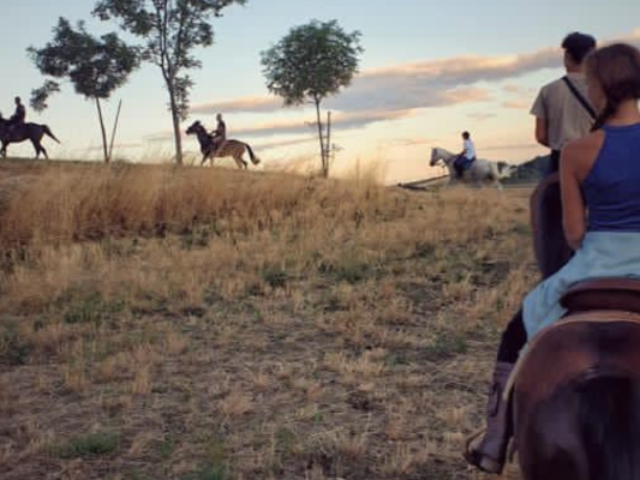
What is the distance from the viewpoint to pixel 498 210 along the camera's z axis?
1685cm

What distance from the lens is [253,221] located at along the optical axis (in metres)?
14.0

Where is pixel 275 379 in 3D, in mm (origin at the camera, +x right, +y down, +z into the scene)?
(-343, 1080, 6105)

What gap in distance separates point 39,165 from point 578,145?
58.3 ft

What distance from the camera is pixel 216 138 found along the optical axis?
2779 cm

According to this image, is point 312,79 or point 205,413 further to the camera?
point 312,79

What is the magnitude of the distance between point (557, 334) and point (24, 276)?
8.41 metres

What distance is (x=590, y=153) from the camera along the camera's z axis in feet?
8.69

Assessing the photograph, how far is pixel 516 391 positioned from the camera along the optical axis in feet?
8.38

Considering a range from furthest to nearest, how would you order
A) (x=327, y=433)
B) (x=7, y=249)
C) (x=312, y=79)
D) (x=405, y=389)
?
(x=312, y=79), (x=7, y=249), (x=405, y=389), (x=327, y=433)

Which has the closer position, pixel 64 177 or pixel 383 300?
pixel 383 300

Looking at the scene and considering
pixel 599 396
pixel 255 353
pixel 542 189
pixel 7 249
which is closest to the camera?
pixel 599 396

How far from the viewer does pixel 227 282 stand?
9352mm

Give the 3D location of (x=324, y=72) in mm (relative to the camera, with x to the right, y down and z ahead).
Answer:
(226, -7920, 37413)

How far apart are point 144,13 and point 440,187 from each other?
1680 centimetres

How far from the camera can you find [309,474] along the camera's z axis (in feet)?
14.5

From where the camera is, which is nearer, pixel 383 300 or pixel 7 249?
pixel 383 300

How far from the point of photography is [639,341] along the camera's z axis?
2.36 m

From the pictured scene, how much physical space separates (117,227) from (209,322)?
588cm

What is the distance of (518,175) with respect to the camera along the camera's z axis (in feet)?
114

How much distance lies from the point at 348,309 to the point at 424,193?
12.2m

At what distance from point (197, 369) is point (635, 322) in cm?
457

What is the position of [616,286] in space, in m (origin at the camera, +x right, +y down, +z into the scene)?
(0.94, 0.15, 2.51)
